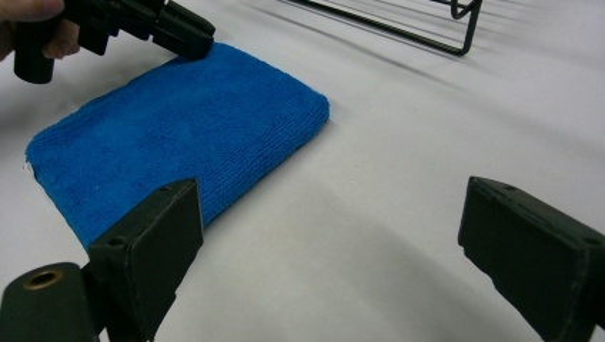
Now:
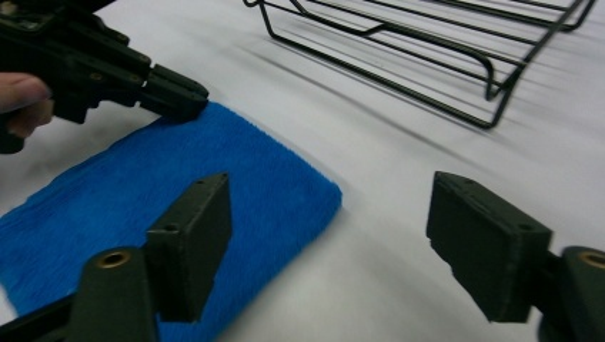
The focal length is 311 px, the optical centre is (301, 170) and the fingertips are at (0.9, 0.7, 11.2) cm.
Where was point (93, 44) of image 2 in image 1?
out of view
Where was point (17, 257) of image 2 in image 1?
[52, 163]
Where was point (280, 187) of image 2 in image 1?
[277, 102]
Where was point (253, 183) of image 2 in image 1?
[254, 100]
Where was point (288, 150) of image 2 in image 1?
[284, 73]
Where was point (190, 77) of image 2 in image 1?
[198, 14]
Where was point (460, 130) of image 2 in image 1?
[436, 58]
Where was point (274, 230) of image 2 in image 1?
[270, 129]
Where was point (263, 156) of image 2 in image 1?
[262, 77]
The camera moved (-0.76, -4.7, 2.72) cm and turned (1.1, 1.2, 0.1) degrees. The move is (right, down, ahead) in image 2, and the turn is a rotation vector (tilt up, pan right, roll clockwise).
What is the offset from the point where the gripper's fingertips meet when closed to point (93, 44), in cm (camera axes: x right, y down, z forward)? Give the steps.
Same point in image 1: out of view, so can't triangulate
Depth: about 19.0 cm
Right of the camera: about -12.9 cm
Down from the camera: about -7.8 cm
Offset = (right, down, depth) - fingertips = (-12.9, -7.8, 19.0) - (0.9, 0.7, 11.2) = (-13.8, -8.5, 7.8) cm
Would the fingertips close on that exact spot? no
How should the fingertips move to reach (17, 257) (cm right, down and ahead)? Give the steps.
Same point in image 1: (52, 163)
Lens distortion: small
Corrected for the turn = (52, 163) rotated by (-1.1, -1.2, -0.1) degrees = (41, 169)
Parallax in y = 169 - 257 = -88 px
Pixels from centre = 169 - 170 = -1 px
Depth = (focal length * move down - pixels from centre * move ahead) / parallax = (311 * (-4.7) - (-1) * 2.72) / (-88) = (-1461.7 - (-2.72)) / (-88) = -1458.98 / (-88) = 16.6 cm
Right of the camera: about -15.3 cm
Down from the camera: about 4.7 cm
Offset = (right, down, depth) - fingertips = (-15.3, 4.7, 16.6) - (0.9, 0.7, 11.2) = (-16.2, 4.0, 5.4) cm
Would the fingertips close on that exact spot? no
